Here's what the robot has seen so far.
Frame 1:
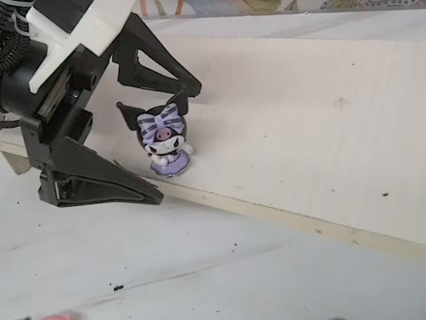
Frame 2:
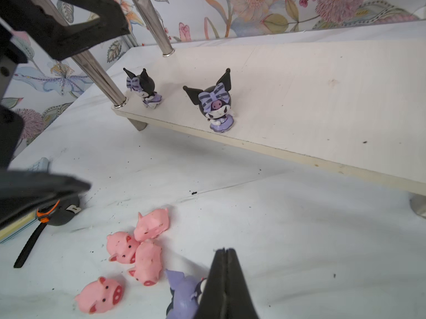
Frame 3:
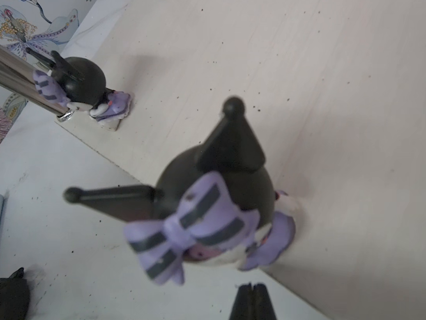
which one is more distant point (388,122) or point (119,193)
point (388,122)
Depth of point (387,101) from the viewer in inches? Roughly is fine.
4
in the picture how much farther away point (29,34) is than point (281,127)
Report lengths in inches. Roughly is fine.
18
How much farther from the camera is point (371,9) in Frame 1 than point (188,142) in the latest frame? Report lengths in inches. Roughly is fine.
17
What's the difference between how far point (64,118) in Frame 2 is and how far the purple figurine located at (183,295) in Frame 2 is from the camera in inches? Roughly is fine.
15
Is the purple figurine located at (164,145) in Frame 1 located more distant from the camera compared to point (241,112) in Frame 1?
no
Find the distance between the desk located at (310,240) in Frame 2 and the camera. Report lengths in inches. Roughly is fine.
8
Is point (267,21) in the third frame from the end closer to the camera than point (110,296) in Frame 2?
no
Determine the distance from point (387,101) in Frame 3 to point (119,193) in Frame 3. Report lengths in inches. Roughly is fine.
4
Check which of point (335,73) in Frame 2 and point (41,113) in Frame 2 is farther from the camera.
point (41,113) in Frame 2
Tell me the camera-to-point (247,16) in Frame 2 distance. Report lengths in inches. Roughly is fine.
20
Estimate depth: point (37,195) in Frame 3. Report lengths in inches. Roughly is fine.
15
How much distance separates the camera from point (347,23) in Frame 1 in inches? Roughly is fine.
21
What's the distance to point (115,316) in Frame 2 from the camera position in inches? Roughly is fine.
9
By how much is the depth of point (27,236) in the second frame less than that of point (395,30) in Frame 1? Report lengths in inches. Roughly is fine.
5
